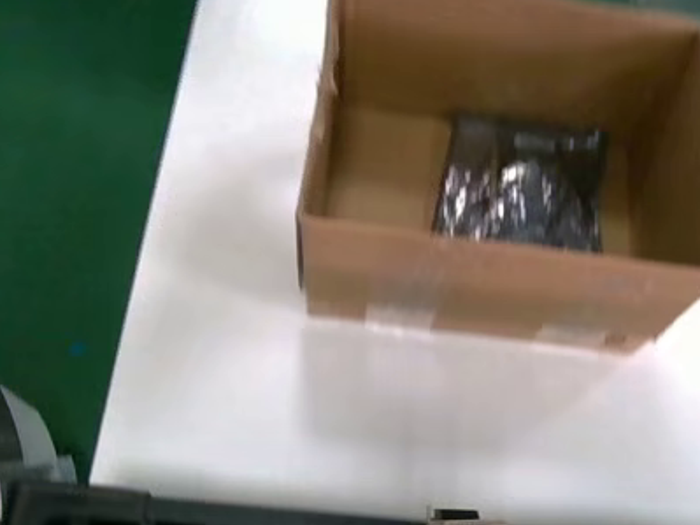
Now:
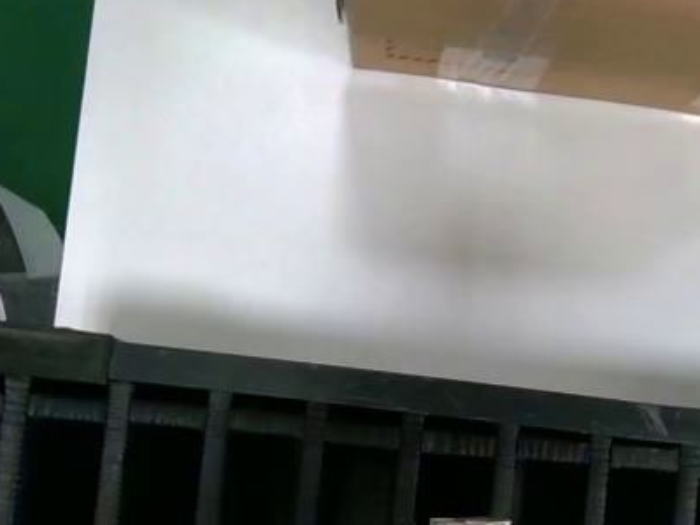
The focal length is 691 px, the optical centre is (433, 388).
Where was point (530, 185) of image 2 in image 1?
[429, 391]
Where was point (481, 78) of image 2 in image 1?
[394, 323]
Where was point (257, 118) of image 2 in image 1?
[240, 350]
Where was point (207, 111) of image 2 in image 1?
[207, 345]
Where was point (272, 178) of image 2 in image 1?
[250, 389]
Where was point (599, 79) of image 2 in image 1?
[470, 324]
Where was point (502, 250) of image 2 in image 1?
[410, 435]
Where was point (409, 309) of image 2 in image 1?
[345, 478]
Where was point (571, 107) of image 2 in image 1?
[455, 340]
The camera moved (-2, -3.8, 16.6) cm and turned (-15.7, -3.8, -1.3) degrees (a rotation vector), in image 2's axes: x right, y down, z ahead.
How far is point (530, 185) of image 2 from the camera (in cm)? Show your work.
In image 1: (429, 391)
Lens distortion: small
Corrected for the turn = (429, 391) rotated by (15.7, 3.8, 1.3) degrees = (478, 197)
Disparity in x = 478 - 530 = -52 px
Pixels from centre = 478 - 433 = 45 px
Depth = (focal length * move right - pixels from centre * move ahead) / disparity = (691 * (-2) - 45 * 16.6) / (-52) = (-1382 - 747) / (-52) = -2129 / (-52) = 40.9 cm
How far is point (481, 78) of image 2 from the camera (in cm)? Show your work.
In image 1: (394, 323)
Lens distortion: small
Corrected for the turn = (394, 323) rotated by (15.7, 3.8, 1.3) degrees = (443, 122)
Disparity in y = 122 - 78 = 44 px
Pixels from centre = 122 - 388 = -266 px
Depth = (focal length * move down - pixels from centre * move ahead) / disparity = (691 * (-3.8) - (-266) * 16.6) / 44 = (-2625.8 - (-4415.6)) / 44 = 1789.8 / 44 = 40.7 cm
